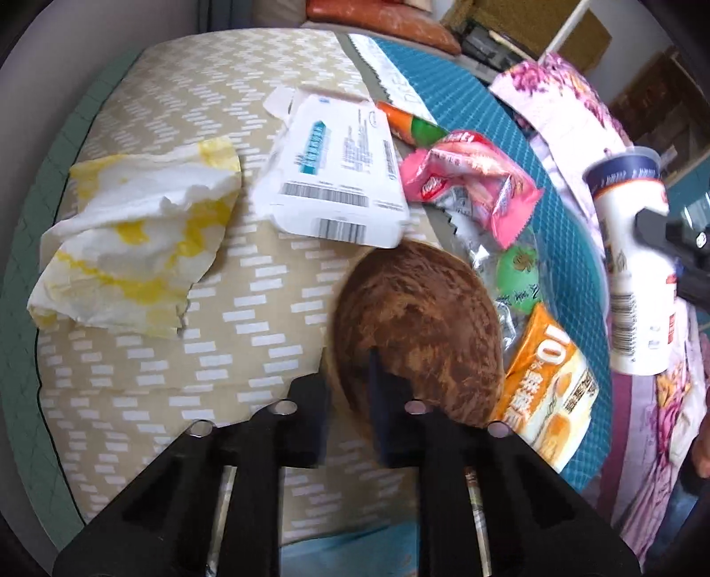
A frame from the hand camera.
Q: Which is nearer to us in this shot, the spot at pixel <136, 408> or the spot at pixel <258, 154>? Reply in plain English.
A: Looks like the spot at pixel <136, 408>.
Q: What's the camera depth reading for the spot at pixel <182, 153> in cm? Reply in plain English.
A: It's about 13.4 cm away.
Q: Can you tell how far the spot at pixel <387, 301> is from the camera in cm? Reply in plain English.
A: Maybe 13.7 cm.
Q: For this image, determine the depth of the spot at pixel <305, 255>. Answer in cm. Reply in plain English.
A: Close to 14.7 cm.
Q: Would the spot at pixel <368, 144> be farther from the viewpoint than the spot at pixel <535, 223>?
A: No.
